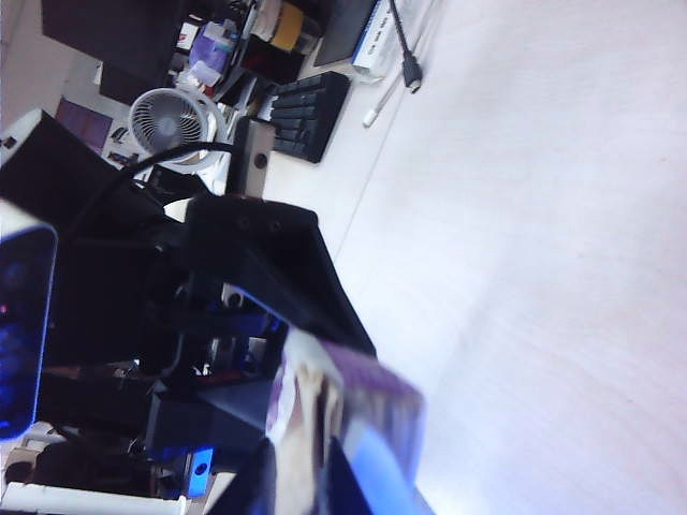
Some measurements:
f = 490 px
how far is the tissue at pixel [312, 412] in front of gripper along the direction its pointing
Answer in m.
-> 0.012 m.
